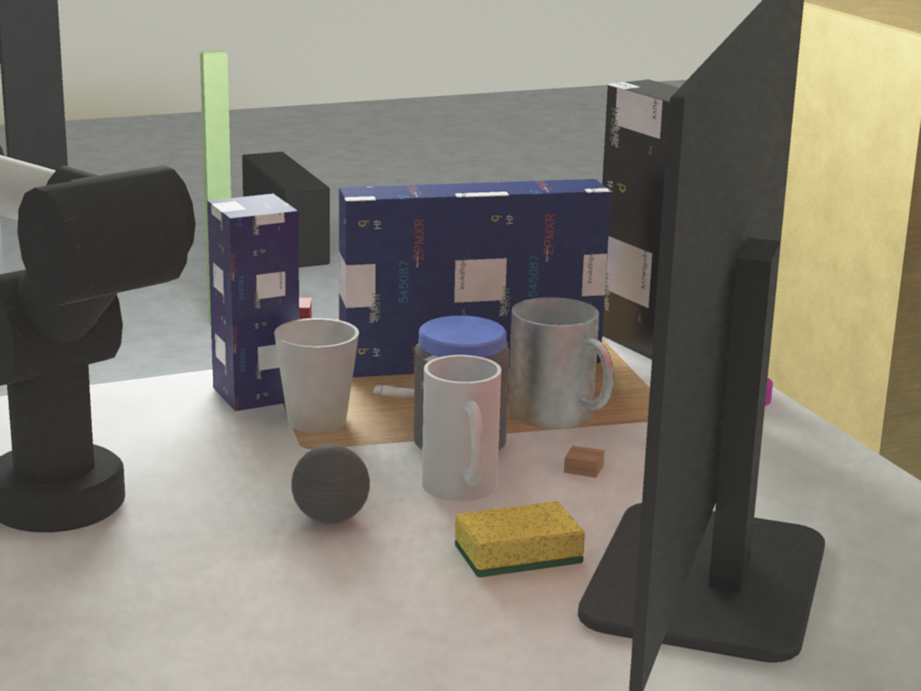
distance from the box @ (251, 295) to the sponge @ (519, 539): 1.4 feet
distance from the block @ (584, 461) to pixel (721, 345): 1.1 feet
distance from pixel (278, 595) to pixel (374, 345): 1.5 feet
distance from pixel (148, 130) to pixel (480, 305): 14.1 feet
